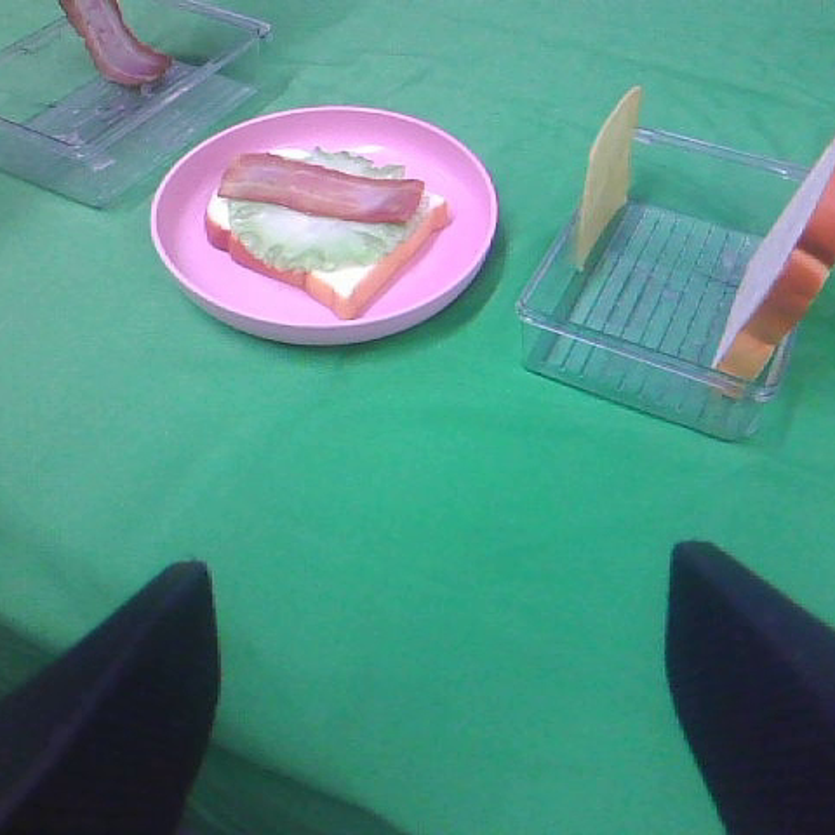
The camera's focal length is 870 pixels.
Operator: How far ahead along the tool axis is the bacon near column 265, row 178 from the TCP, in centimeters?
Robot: approximately 43.8 cm
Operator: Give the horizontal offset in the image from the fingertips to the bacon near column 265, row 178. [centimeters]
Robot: left by 9.1 cm
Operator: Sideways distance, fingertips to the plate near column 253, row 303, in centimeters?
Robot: left by 9.4 cm
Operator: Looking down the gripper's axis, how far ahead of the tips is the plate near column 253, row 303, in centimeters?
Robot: approximately 38.2 cm
